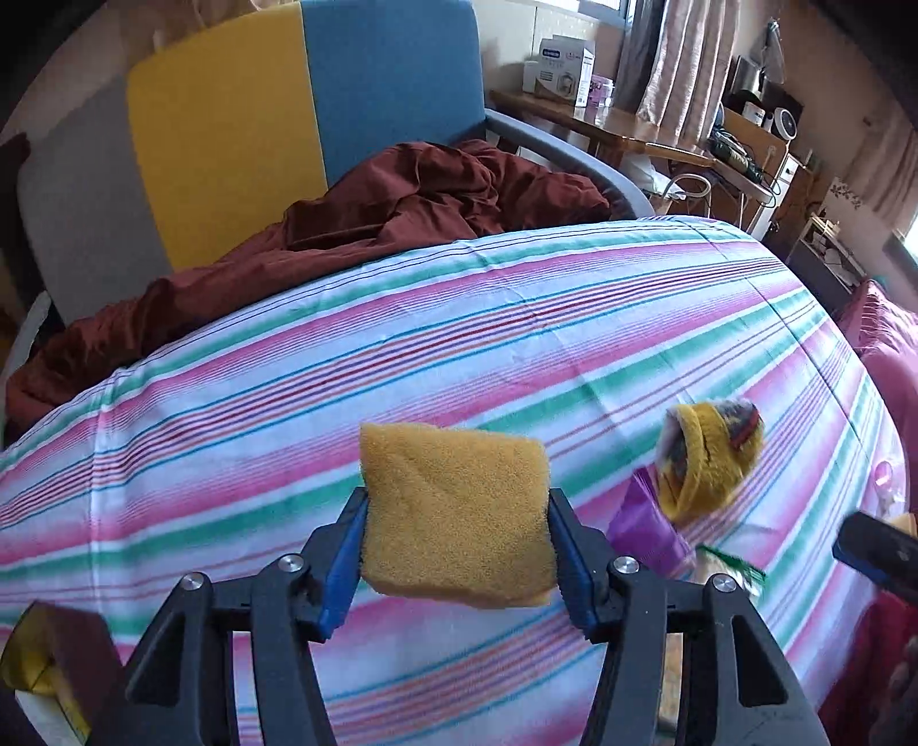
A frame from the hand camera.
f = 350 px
What's the as-the-crow-flies distance from the squashy square yellow sponge near (457, 521) to the purple packet near (638, 529), in centimetres? Digits only. 8.5
Is the purple packet near (638, 529) farther from the camera than the striped pink-and-green bedsheet near (208, 457), or is it the other way around? striped pink-and-green bedsheet
open gripper how much for the squashy square yellow sponge near (457, 521), in centimetres? Digits only. 5.3
Guess how far the squashy square yellow sponge near (457, 521) is from the lens. [centimetres] Digits only. 9.8
